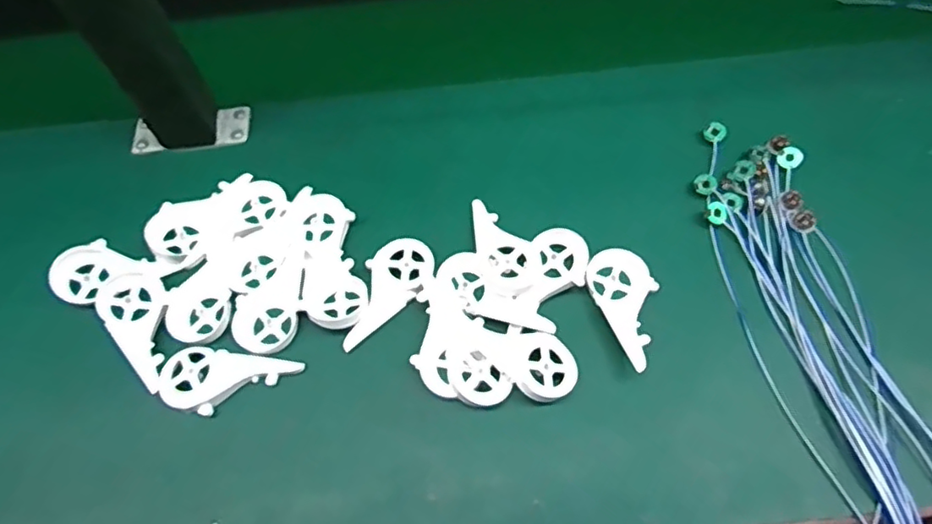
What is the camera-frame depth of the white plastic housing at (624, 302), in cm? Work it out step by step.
Edges: (587, 264), (647, 363)
Actual span across the view ≈ 8.3 cm
Span in the image = √((647 - 587)² + (363 - 264)²) = 116 px
Focal length ≈ 580 px
Depth = focal length · actual span / span in the image = 580 · 8.3 / 116 = 41.5 cm
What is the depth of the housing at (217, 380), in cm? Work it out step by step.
Edges: (175, 353), (298, 373)
Actual span across the view ≈ 8.6 cm
Span in the image = √((298 - 175)² + (373 - 353)²) = 125 px
Depth = focal length · actual span / span in the image = 580 · 8.6 / 125 = 39.9 cm
